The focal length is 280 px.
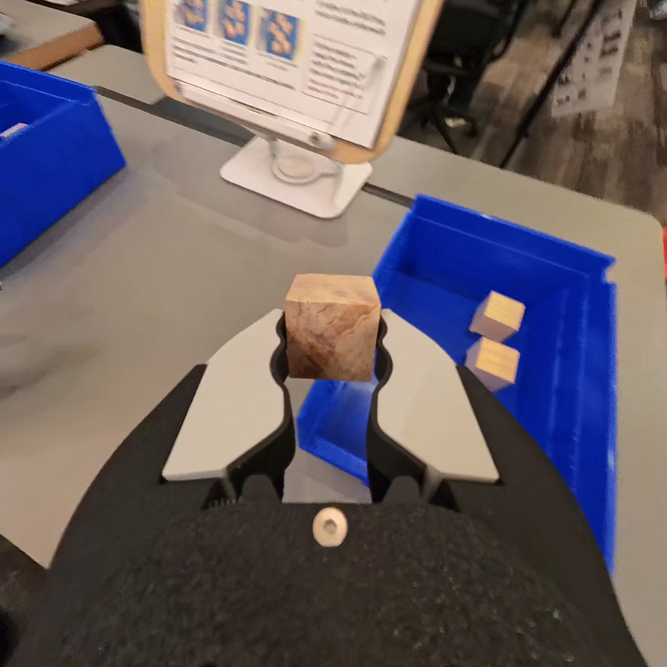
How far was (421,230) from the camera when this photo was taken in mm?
346

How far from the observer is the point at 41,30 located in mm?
630

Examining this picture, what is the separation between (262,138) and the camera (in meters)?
0.477

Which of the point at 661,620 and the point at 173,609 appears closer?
the point at 173,609

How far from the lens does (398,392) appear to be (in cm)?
8.2

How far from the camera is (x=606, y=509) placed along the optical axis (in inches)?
7.21

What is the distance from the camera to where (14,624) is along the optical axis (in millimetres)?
260

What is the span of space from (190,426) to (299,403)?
0.243 metres

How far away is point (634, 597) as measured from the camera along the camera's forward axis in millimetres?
243

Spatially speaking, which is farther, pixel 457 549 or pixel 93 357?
pixel 93 357

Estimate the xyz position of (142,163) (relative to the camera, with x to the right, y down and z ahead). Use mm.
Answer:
(-329, -293, 482)

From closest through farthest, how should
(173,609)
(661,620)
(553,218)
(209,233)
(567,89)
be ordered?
(173,609) → (661,620) → (209,233) → (553,218) → (567,89)

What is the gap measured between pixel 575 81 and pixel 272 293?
7.511 ft

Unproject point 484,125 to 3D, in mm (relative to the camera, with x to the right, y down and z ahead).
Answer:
(1008, -1392, 1873)

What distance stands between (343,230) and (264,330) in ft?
1.177

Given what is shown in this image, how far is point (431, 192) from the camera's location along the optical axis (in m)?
0.476

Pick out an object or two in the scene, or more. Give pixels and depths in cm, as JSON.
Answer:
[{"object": "plain-faced wooden cube", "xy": [332, 330], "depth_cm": 11.8}, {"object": "white stand", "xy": [299, 180], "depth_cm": 46.3}, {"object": "blue plastic bin", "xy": [563, 364], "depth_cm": 27.8}]

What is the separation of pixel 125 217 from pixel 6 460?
335 millimetres
